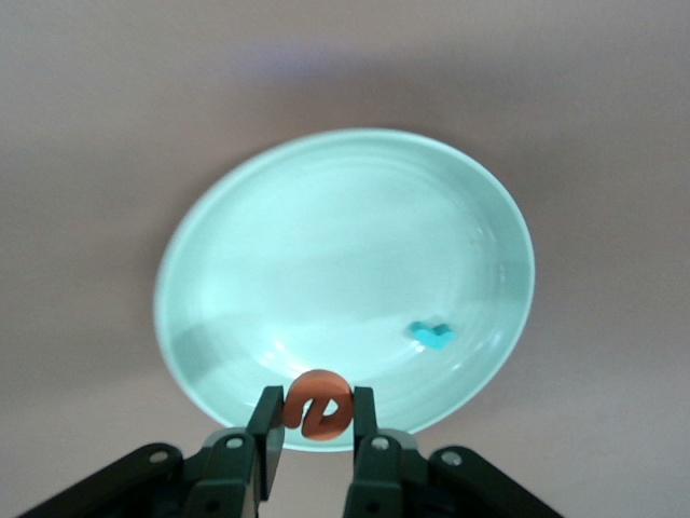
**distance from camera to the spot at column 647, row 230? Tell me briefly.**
26 centimeters from the camera.

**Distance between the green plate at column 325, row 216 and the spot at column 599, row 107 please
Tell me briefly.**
Somewhere around 15 centimeters.

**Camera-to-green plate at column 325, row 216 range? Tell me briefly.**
Maybe 21 centimeters.

